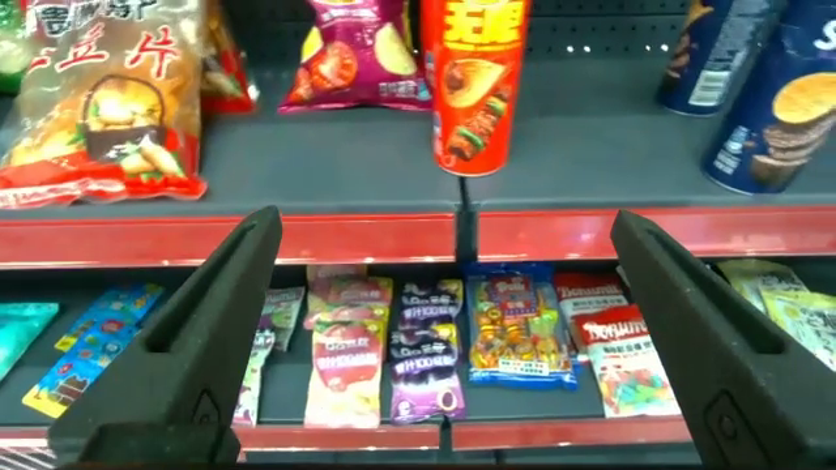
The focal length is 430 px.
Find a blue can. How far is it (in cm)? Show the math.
Pixel: (724, 21)
Edge pixels: (680, 39), (742, 63)
Apparent size = √((742 - 680)² + (63 - 39)²) = 66 px
Actual size ≈ 5.9 cm
Distance = focal length · actual size / apparent size = 430 · 5.9 / 66 = 38.4 cm
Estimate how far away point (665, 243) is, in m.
0.11
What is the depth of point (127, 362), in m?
0.07
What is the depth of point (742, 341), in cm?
7.9
